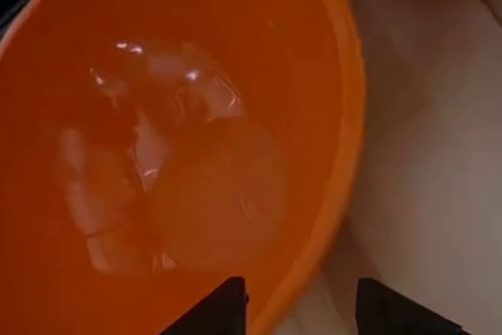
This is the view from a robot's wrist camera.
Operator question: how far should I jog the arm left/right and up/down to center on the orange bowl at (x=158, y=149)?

left by 8.3 cm / up by 1.4 cm

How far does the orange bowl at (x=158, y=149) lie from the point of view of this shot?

approximately 25.3 cm

